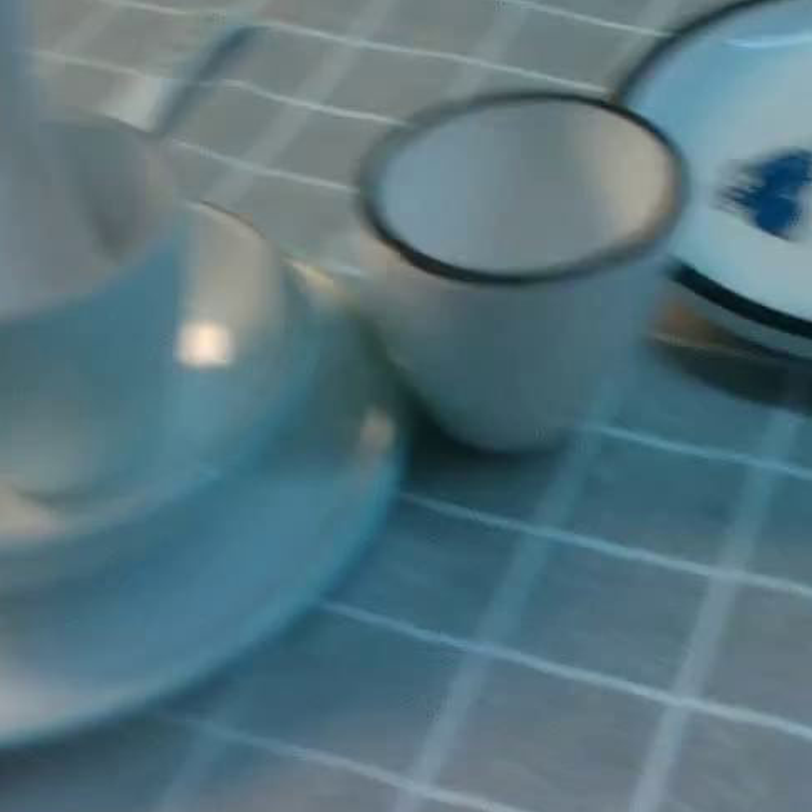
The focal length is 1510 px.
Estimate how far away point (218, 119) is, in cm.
50.1
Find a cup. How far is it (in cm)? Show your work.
Location: (524, 190)
Opposite edges: (518, 94), (536, 448)
Size in pixels = √((536 - 518)² + (448 - 94)²) = 354 px
Physical size ≈ 8.9 cm
Depth = focal length · physical size / size in pixels = 1510 · 8.9 / 354 = 38.0 cm
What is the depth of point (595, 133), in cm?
37.7
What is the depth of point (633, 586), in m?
0.368
